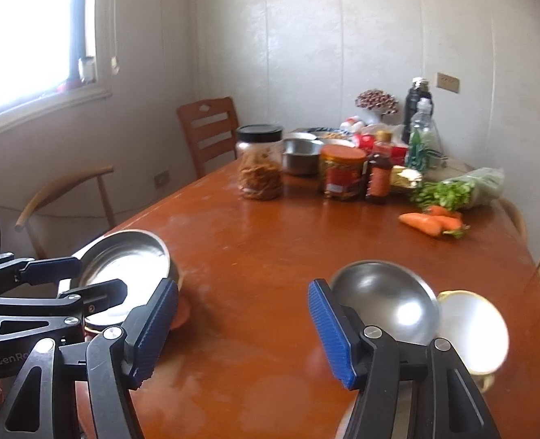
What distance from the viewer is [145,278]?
10.37 inches

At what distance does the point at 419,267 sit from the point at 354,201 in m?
0.215

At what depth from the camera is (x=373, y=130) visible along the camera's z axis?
2.244 feet

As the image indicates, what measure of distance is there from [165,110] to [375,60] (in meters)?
1.126

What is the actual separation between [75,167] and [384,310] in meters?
1.143

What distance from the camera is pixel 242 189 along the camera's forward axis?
1.699ft

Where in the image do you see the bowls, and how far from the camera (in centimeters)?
(384,305), 23.5 centimeters

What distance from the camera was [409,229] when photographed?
42.2cm

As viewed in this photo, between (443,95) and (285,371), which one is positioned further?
(443,95)

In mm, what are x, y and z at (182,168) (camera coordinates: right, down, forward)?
(-534, -315, 1461)

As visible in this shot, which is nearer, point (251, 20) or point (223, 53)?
point (251, 20)

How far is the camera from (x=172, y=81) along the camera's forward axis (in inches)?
46.25

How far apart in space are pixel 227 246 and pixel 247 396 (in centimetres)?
23.2

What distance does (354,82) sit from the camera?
1.034 m

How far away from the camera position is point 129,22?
771mm

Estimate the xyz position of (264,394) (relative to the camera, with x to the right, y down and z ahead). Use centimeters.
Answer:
(-0.1, 15.9, 18.8)

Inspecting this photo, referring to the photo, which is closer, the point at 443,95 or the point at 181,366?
the point at 181,366

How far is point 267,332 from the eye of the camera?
9.88 inches
